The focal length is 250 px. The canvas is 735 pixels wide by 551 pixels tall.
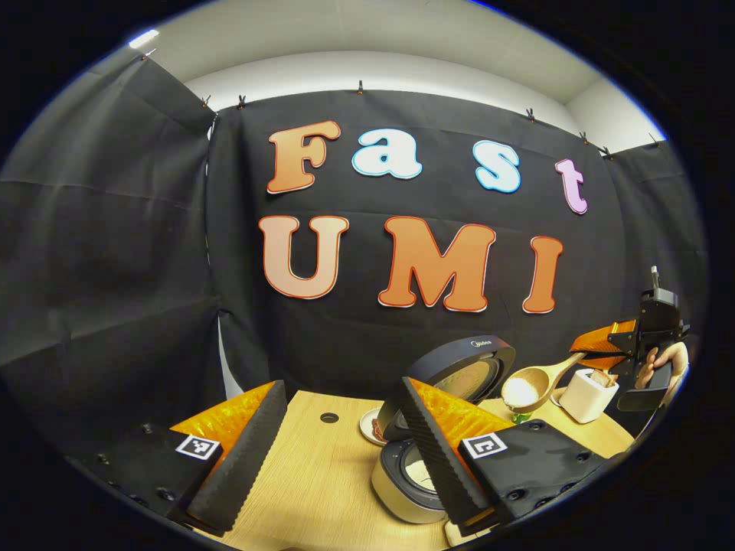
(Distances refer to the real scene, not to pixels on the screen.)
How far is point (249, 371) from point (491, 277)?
42.51 inches

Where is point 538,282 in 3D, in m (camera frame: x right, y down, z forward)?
(0.634, 0.025, 0.742)

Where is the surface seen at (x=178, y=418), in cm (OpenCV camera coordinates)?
(-64.9, 58.4, 52.0)

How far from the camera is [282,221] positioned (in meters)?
0.810

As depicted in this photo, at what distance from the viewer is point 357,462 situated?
437mm

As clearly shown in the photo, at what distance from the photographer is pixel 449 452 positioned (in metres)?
0.068

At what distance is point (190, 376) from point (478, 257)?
1124 millimetres

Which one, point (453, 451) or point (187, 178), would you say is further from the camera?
point (187, 178)

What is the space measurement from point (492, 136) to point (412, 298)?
0.786 m

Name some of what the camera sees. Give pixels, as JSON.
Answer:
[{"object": "bench", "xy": [315, 490]}, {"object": "open rice cooker", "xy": [411, 478]}, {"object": "rice-heaped wooden spoon", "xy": [532, 388]}]

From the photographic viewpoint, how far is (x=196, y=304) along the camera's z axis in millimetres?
739

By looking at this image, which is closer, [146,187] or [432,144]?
[146,187]

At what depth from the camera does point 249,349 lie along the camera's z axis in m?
0.923

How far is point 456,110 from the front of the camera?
72.1 centimetres

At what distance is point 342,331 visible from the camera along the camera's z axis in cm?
82.6

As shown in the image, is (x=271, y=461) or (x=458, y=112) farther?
(x=458, y=112)

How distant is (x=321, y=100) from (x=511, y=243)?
3.151 feet

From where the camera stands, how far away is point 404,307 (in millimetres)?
790
